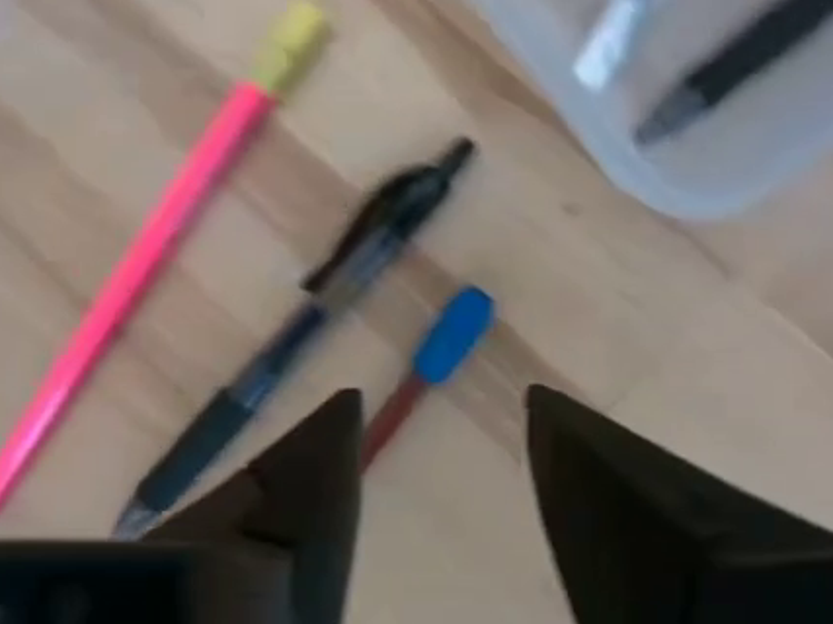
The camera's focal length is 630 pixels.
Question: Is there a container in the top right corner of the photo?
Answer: Yes, there is.

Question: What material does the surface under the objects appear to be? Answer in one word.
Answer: Wood

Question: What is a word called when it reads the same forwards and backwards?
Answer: It is called a palindrome.

Question: To get the tool pointing straight at the pink pencil at (137, 264), which way do I go and by how much? A rough figure will do.
Answer: Left: 3 inches and up: 0 inches

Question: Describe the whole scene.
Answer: A bright pink pencil with a yellow eraser end, a dark pen with a clear section, and a reddish pencil with a blue end lie on a light wood-grain surface. A translucent whitish container with writing tools in it is at the top right. Dark gripper fingers show at the bottom.

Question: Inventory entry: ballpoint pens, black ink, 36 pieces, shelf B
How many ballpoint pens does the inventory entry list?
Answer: The entry lists 36 pieces.

Question: How far ahead, along the approach direction, is the blue-capped red pencil at (430, 348) from the gripper fingers? A rough figure will do.
Answer: 2 inches

